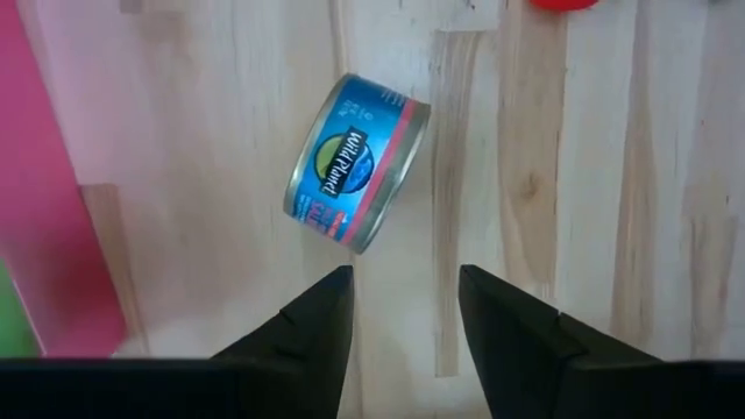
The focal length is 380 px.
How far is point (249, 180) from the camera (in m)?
0.24
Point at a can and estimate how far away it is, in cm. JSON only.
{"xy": [366, 134], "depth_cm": 15.7}
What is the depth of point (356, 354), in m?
0.27
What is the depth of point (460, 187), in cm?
24.6
